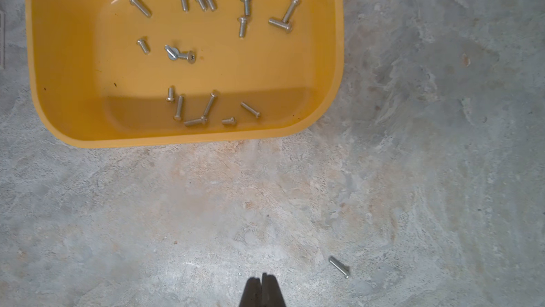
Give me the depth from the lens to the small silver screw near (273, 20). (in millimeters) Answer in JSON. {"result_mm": 230}
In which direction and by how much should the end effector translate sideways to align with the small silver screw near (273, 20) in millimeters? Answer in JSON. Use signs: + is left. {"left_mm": -11}
